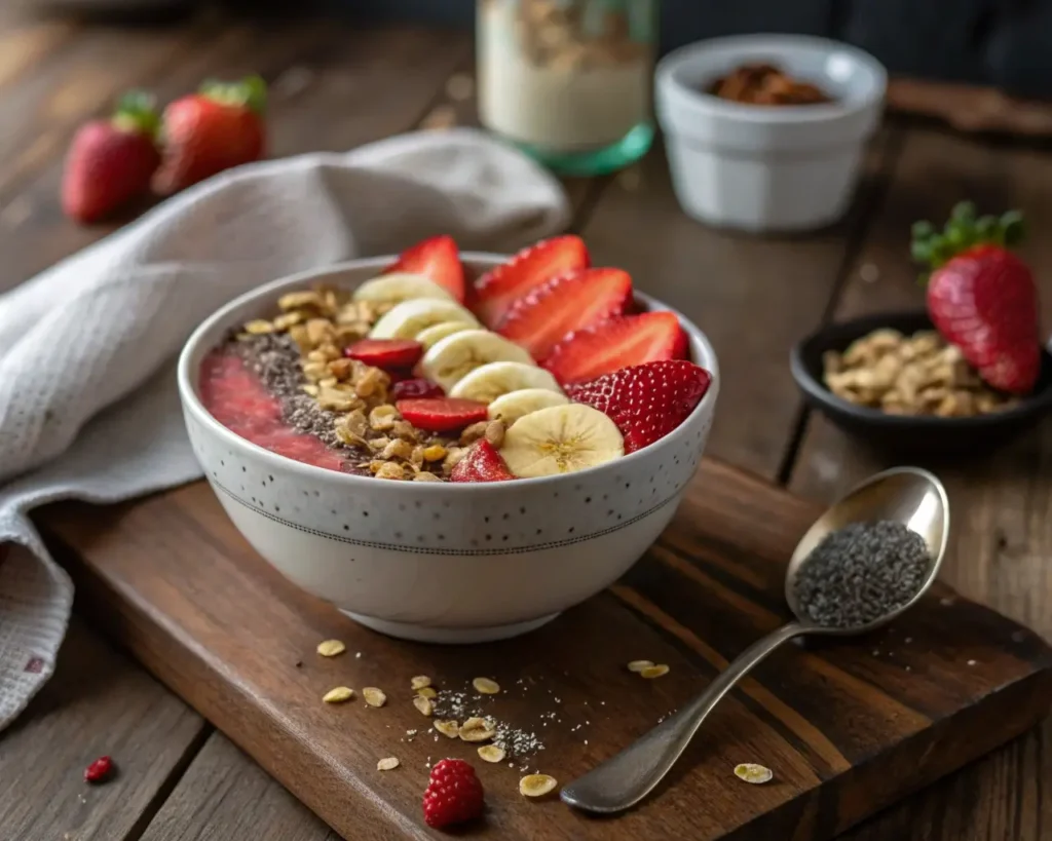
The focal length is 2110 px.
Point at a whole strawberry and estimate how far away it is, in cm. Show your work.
Position in the image: (982, 295)
Opposite edges: (953, 211), (1020, 393)
Apparent size = √((1020 - 953)² + (393 - 211)²) = 194 px
Physical size ≈ 6.5 cm
Distance = focal length × physical size / apparent size = 2110 × 6.5 / 194 = 70.7 cm
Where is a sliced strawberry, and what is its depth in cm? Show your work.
Position in the image: (646, 397)
Opposite edges: (570, 398), (708, 389)
Apparent size = √((708 - 570)² + (398 - 389)²) = 138 px
Physical size ≈ 3.7 cm
Distance = focal length × physical size / apparent size = 2110 × 3.7 / 138 = 56.6 cm
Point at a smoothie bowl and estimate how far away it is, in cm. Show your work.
Position in the image: (448, 430)
Opposite edges: (191, 434), (709, 426)
Apparent size = √((709 - 191)² + (434 - 426)²) = 518 px
Physical size ≈ 13.7 cm
Distance = focal length × physical size / apparent size = 2110 × 13.7 / 518 = 55.8 cm
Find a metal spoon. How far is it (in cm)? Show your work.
Position in the image: (681, 728)
Opposite edges: (589, 810), (936, 480)
Apparent size = √((936 - 589)² + (810 - 480)²) = 479 px
Physical size ≈ 12.6 cm
Distance = focal length × physical size / apparent size = 2110 × 12.6 / 479 = 55.5 cm
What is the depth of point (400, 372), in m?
0.604
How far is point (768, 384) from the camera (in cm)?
74.1
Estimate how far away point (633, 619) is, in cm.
58.3
